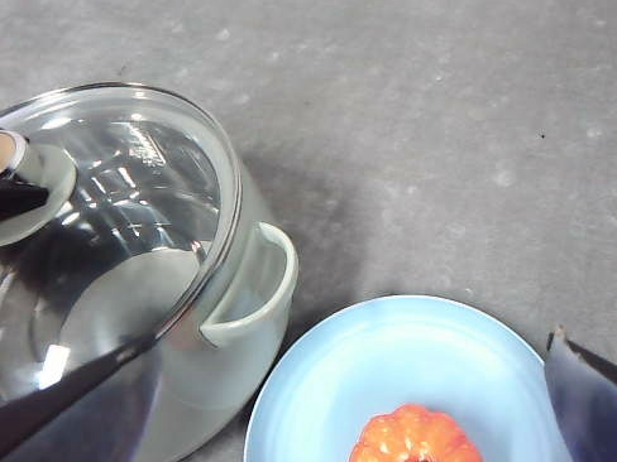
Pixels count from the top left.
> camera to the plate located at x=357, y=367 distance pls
I'd estimate 392 millimeters.
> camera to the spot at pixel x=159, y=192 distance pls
I'd estimate 438 millimeters.
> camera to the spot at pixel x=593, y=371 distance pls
I'd estimate 105 millimeters.
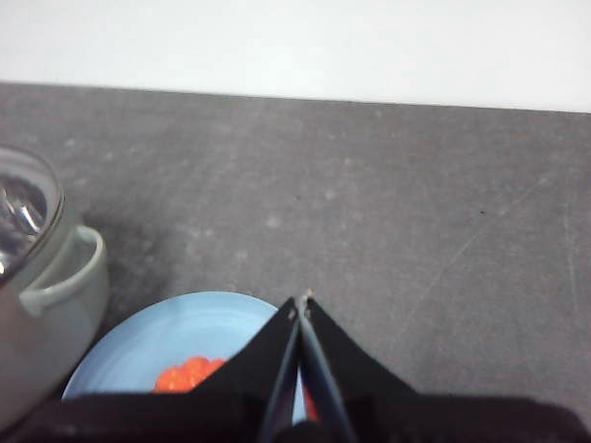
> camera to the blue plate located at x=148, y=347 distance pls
I'd estimate 389 millimeters.
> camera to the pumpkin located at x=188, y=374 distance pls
I'd estimate 312 millimeters.
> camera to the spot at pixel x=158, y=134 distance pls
I'd estimate 685 millimeters.
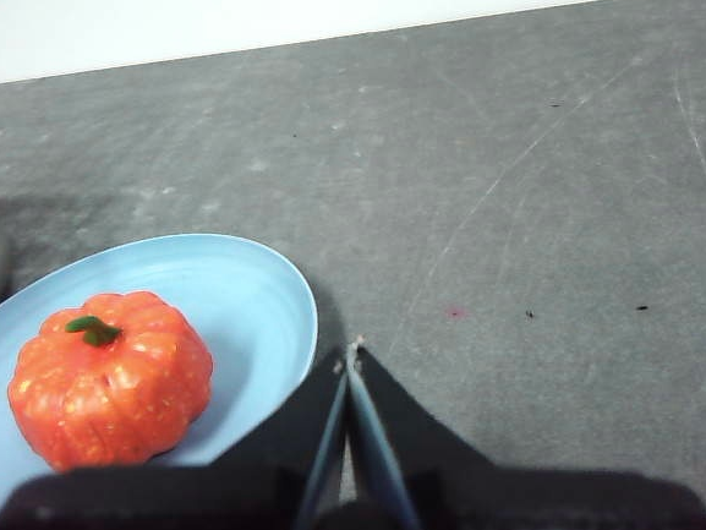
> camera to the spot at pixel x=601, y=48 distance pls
I'd estimate 539 millimeters.
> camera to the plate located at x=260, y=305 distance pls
I'd estimate 312 millimeters.
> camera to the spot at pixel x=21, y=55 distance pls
I'd estimate 777 millimeters.
